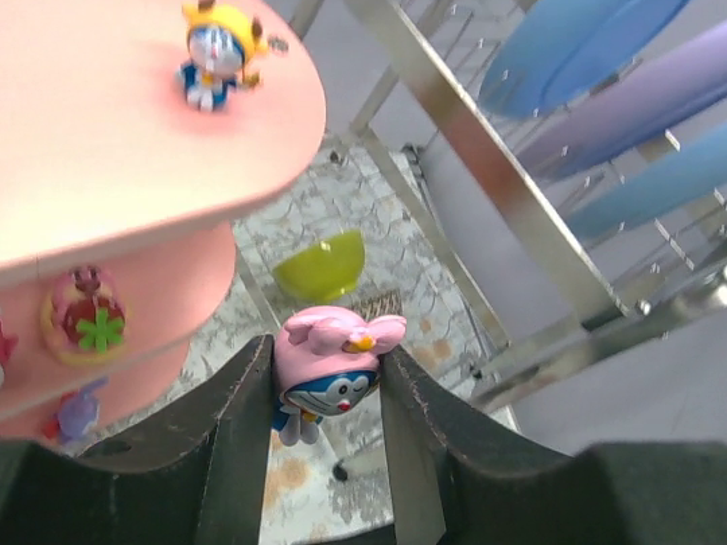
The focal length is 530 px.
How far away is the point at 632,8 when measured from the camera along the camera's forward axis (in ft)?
1.13

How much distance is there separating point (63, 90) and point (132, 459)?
0.20m

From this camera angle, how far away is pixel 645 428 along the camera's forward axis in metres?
0.62

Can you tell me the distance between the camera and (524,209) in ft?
1.12

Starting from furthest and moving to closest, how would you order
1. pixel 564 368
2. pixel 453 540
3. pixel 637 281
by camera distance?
pixel 564 368
pixel 637 281
pixel 453 540

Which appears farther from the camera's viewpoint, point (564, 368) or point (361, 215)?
point (361, 215)

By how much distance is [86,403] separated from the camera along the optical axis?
40.0cm

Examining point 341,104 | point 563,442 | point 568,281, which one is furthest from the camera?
point 341,104

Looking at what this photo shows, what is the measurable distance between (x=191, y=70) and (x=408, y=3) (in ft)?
1.48

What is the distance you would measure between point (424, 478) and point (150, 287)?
32.9 cm

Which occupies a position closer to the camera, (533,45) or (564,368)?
(533,45)

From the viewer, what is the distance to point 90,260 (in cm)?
19.7

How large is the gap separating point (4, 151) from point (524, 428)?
2.416 feet

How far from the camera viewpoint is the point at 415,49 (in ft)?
1.20

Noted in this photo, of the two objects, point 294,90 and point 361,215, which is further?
point 361,215

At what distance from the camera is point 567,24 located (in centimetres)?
33.7

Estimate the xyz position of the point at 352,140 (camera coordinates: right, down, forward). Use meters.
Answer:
(-0.018, -0.192, 0.779)

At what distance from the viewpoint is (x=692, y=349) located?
0.58m

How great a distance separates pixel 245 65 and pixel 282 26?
0.09 m

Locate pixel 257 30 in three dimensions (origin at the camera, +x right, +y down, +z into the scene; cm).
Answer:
(-4.6, -10.4, 22.7)

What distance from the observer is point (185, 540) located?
0.191ft

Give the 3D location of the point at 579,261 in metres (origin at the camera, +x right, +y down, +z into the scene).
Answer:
(0.131, -0.006, 0.329)

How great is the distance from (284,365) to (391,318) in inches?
1.13
